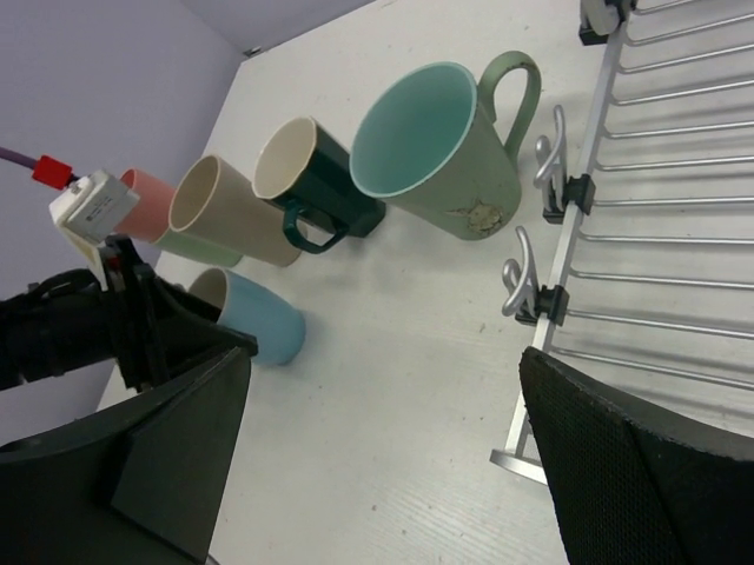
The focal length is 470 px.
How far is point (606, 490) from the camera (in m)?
0.090
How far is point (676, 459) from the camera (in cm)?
6.8
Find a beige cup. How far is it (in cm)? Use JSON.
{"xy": [216, 208], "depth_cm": 43.7}
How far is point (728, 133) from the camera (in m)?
0.289
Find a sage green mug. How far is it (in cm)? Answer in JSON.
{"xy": [430, 155], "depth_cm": 38.4}
